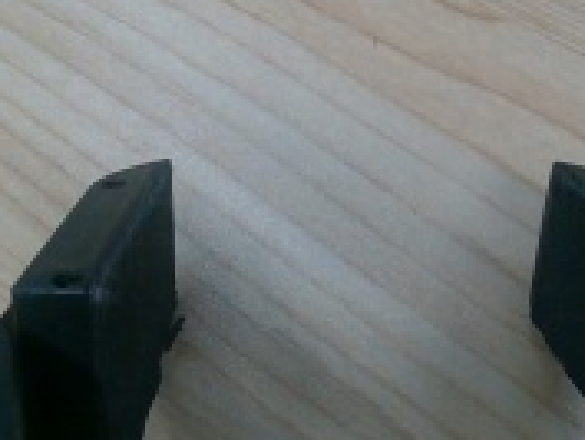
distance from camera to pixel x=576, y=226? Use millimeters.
84

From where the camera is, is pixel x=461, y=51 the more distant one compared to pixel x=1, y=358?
yep

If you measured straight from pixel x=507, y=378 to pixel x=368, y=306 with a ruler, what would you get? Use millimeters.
22

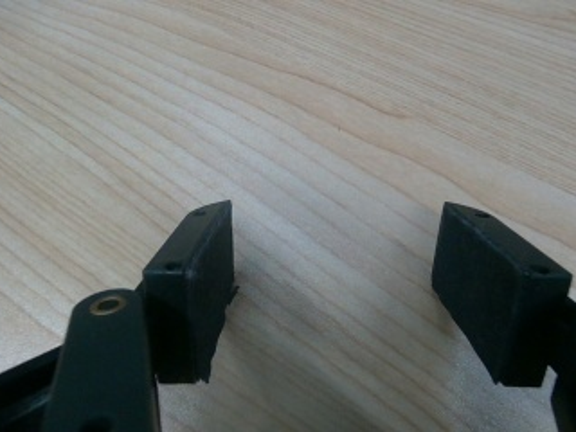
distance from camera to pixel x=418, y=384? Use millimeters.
94

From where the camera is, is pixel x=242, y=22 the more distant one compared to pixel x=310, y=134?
yep

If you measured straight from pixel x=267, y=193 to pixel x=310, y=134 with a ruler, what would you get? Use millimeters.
28

